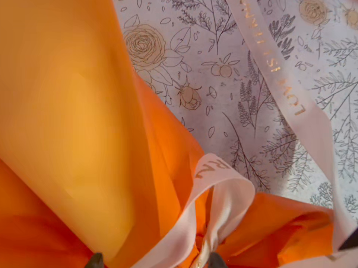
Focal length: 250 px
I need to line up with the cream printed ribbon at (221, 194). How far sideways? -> 3.2 centimeters to the right
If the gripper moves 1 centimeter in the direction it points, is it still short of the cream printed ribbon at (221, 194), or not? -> Yep
